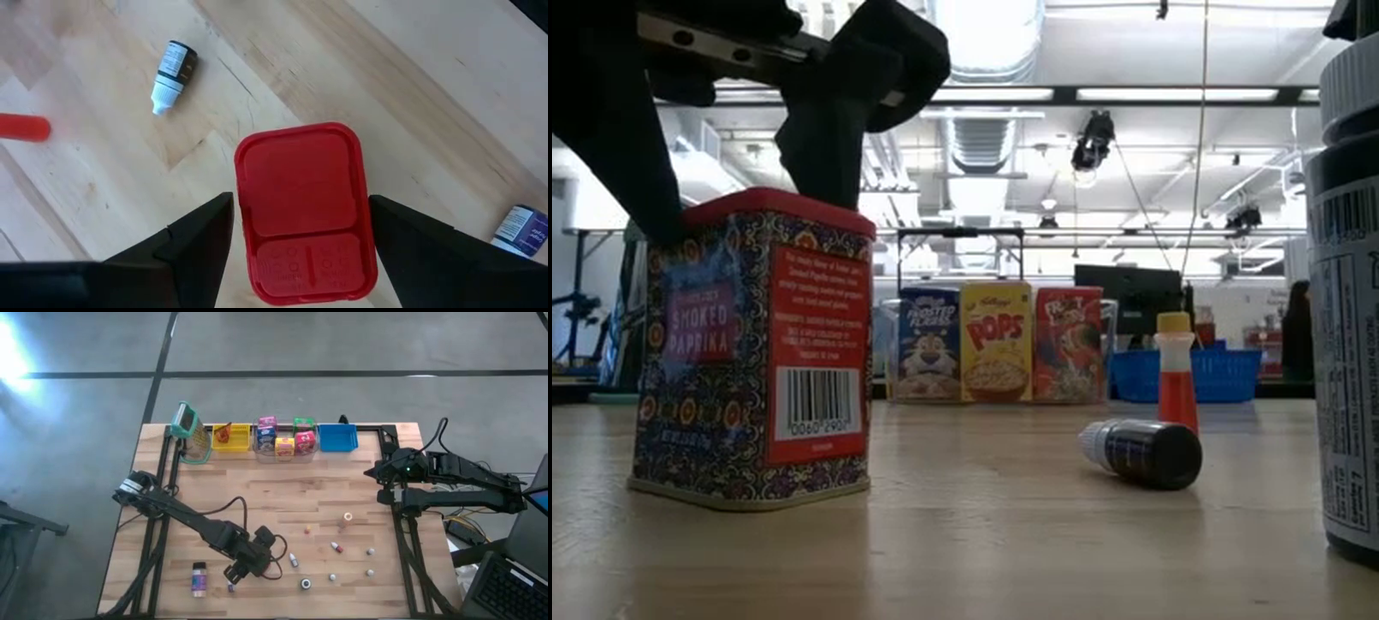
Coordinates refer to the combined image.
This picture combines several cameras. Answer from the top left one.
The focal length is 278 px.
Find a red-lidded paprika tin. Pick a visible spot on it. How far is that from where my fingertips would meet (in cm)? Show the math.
Where the fingertips would meet: pixel (302, 205), depth ≈ 11.0 cm
Red-lidded paprika tin: pixel (305, 213), depth ≈ 10.1 cm
Forward = object depth − fingertip depth = 10.1 − 11.0 = -0.9 cm
Right of the fingertips ≈ 0.0 cm
Down from the fingertips ≈ 0.2 cm
Total distance = √(forward² + right² + down²) = √((-0.9)² + 0.0² + 0.2²) = 0.9 cm
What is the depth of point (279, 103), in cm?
18.3
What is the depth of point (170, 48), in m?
0.176
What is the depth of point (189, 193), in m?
0.191
